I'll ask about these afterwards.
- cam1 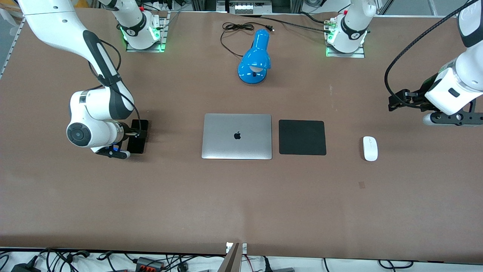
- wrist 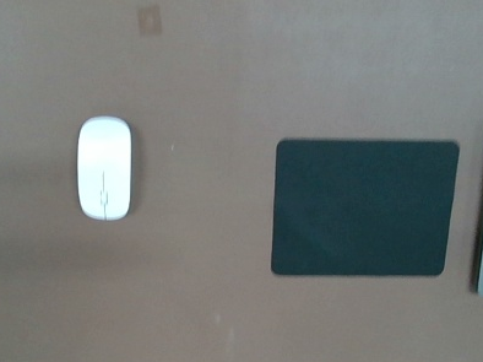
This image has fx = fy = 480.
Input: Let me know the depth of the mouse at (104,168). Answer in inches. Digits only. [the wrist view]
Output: 20.5
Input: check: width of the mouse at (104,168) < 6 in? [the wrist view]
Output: Yes
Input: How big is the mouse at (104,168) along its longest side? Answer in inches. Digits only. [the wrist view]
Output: 4.5
